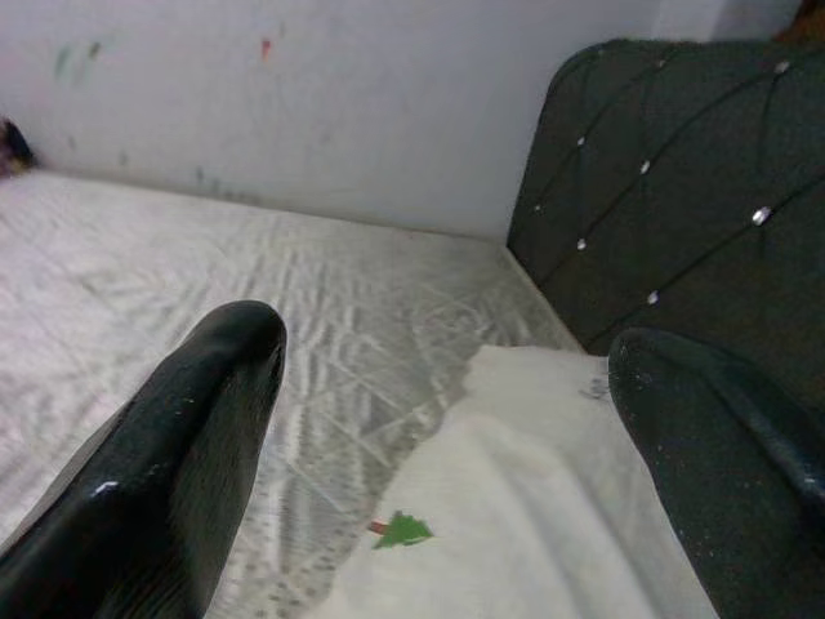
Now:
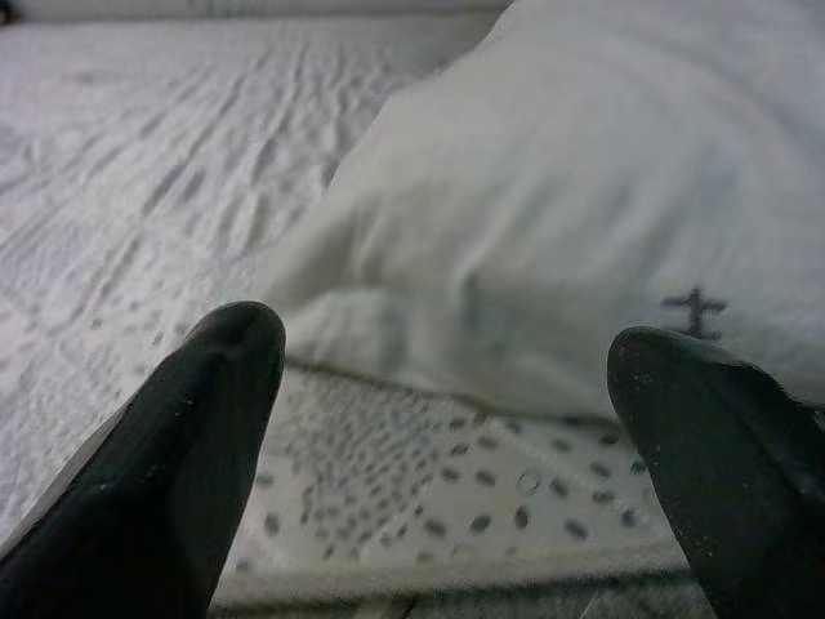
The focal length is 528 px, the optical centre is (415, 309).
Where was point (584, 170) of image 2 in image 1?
out of view
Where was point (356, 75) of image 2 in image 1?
[329, 327]
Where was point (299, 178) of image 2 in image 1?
[260, 502]
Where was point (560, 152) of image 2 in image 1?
out of view
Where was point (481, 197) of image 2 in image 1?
out of view
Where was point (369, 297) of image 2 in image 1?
out of view
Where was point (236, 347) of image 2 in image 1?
on the gripper
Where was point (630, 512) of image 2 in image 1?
out of view
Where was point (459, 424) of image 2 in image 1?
out of view
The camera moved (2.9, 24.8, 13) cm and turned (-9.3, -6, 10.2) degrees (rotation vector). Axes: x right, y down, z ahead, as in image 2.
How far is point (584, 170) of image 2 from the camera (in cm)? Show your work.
Match in image 1: out of view, so can't triangulate
Depth ≈ 18.6 cm
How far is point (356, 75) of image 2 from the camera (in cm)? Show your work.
Match in image 1: (329, 327)
Lens distortion: small
Corrected for the turn = (329, 327) rotated by (9.3, 6, -10.2) degrees = (381, 252)
Disparity in y = 252 - 75 = 177 px
Pixels from centre = 252 - 309 = -57 px
Depth = (focal length · move down - pixels from centre · move ahead) / disparity = (528 · 24.8 - (-57) · 13) / 177 = (13094.4 - (-741)) / 177 = 13835.4 / 177 = 78.2 cm
